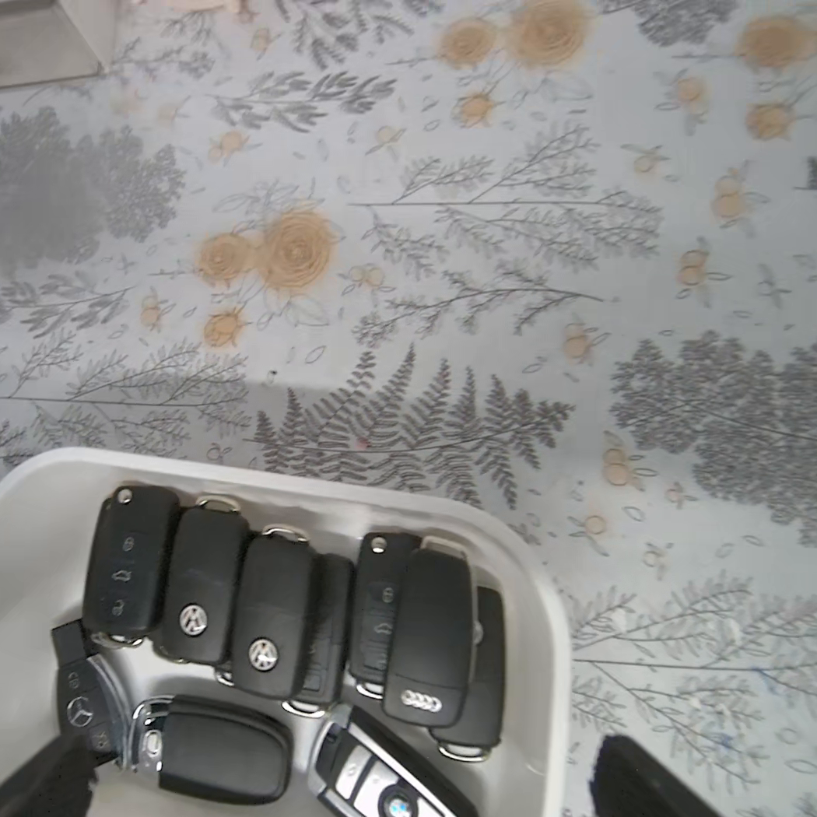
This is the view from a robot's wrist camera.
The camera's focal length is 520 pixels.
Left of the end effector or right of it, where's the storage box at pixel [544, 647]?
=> Right
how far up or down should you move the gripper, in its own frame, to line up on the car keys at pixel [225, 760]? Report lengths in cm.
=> Down: 13.4 cm
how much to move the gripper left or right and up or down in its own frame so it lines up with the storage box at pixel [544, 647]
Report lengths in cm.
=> Right: 7.2 cm, down: 4.9 cm
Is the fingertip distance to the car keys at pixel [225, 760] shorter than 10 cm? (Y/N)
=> N
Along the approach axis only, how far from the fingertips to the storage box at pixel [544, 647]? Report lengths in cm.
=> 7.8 cm
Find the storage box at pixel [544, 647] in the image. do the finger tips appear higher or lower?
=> Lower
